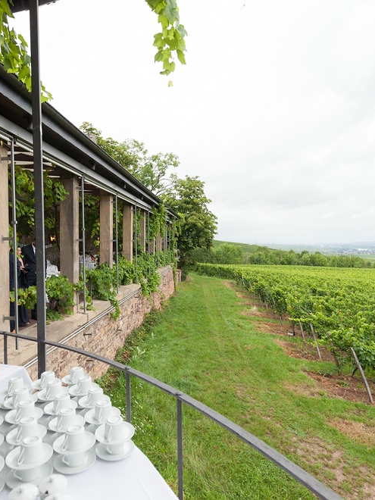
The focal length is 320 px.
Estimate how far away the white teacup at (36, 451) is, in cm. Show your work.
Opposite edges: (19, 451), (52, 451)
Real size ≈ 11.3 cm
Apparent size = 52 - 19 = 33 px
Distance from the camera = focal length × real size / apparent size = 320 × 11.3 / 33 = 109.6 cm
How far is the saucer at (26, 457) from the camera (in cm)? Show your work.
Opposite edges: (5, 460), (53, 451)
Real size ≈ 17.0 cm
Apparent size = √((53 - 5)² + (460 - 451)²) = 49 px
Distance from the camera = focal length × real size / apparent size = 320 × 17.0 / 49 = 111.0 cm
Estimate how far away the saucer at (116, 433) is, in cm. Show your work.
Opposite edges: (95, 436), (134, 427)
Real size ≈ 16.3 cm
Apparent size = √((134 - 95)² + (436 - 427)²) = 40 px
Distance from the camera = focal length × real size / apparent size = 320 × 16.3 / 40 = 130.4 cm
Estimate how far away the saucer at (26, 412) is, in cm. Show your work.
Opposite edges: (5, 418), (42, 409)
Real size ≈ 16.8 cm
Apparent size = √((42 - 5)² + (418 - 409)²) = 38 px
Distance from the camera = focal length × real size / apparent size = 320 × 16.8 / 38 = 141.5 cm
